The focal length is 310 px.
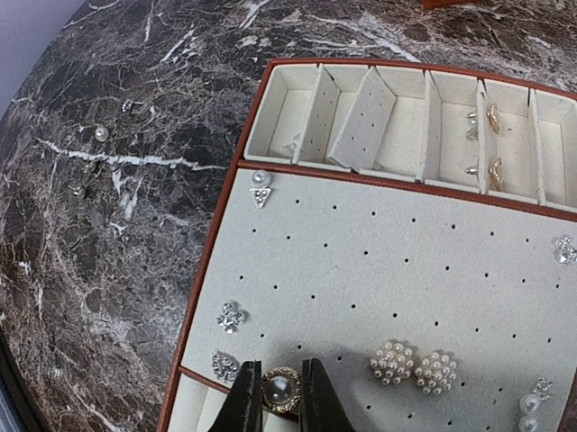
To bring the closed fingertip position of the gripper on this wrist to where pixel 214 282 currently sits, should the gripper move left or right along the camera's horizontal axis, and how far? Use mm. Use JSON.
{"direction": "left", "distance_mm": 26}

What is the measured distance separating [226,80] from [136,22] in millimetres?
191

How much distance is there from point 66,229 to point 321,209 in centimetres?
20.0

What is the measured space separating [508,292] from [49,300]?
278 mm

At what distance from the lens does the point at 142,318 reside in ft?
0.501

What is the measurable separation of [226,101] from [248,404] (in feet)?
0.530

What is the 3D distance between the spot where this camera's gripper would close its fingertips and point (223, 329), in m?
0.029

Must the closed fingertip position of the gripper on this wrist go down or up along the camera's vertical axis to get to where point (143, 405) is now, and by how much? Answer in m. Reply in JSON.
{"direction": "down", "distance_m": 0.052}

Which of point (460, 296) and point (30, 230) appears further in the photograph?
point (30, 230)

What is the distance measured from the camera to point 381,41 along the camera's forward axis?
0.153 m

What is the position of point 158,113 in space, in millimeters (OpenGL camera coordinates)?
(-85, 72, -196)

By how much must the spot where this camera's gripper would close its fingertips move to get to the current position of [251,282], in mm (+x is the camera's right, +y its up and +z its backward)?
(-11, 28, -20)

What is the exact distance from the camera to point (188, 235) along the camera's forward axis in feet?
0.515

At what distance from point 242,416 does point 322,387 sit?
23mm

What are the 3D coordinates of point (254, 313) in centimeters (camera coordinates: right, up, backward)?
(-0.9, -3.5, -10.9)

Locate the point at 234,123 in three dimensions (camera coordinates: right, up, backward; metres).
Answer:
(-0.025, 0.053, -0.168)

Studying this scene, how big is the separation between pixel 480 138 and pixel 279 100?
9.3 cm

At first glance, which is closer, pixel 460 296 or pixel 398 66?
pixel 460 296

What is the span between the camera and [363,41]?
0.514 ft

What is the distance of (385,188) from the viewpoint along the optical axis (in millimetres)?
106

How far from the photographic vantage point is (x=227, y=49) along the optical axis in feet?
0.631

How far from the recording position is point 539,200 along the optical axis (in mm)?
85

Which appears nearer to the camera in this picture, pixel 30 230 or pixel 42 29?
pixel 30 230

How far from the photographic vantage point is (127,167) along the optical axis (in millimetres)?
190

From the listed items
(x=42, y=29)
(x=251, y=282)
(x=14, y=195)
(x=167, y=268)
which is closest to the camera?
(x=251, y=282)

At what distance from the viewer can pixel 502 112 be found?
0.360 ft

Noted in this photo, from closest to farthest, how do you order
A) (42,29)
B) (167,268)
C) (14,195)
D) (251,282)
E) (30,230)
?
(251,282) < (167,268) < (30,230) < (14,195) < (42,29)
